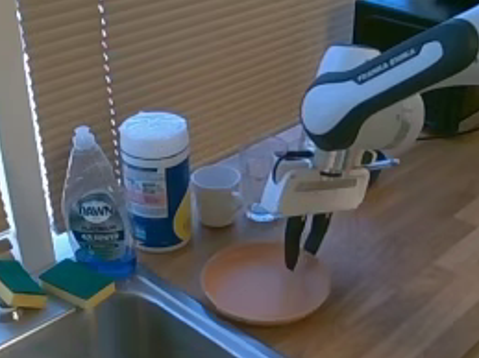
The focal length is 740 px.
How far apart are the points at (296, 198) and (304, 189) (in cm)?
1.8
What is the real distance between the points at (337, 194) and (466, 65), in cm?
35.9
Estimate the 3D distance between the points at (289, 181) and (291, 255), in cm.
13.9
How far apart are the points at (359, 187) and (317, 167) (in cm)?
11.5
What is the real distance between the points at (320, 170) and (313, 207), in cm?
5.9
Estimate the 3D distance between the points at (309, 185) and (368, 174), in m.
0.122
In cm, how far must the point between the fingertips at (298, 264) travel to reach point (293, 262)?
3.0
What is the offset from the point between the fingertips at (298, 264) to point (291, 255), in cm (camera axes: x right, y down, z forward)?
-1.5, -1.7, -3.3
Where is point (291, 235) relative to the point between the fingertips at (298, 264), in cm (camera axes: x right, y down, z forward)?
-1.6, -4.9, -4.4
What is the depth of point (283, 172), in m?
1.049
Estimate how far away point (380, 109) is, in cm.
89.1
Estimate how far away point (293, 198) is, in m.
1.071
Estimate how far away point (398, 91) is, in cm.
86.2
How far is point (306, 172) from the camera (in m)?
1.067
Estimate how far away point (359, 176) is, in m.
1.152
